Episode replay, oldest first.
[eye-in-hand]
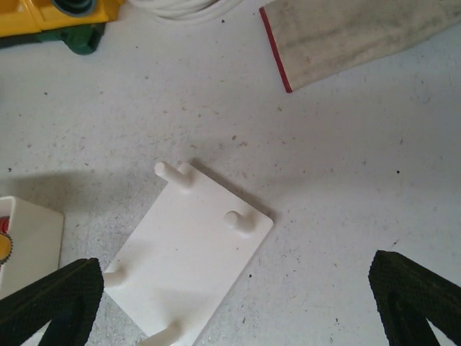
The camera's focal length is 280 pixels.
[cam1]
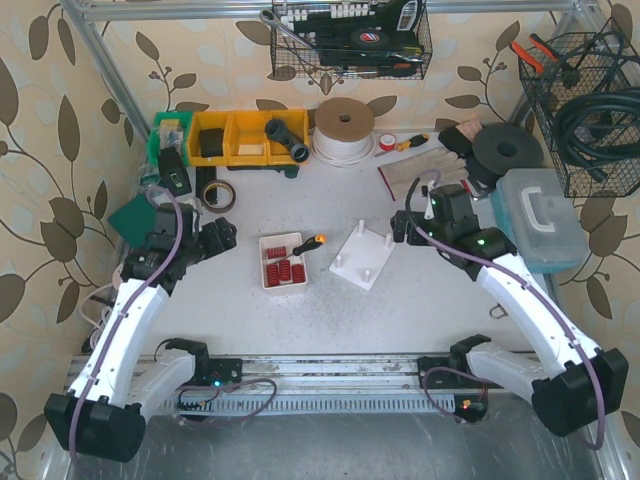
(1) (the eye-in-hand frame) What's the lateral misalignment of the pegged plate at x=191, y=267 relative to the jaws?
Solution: Left 4 cm.
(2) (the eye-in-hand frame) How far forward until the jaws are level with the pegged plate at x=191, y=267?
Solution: 13 cm.
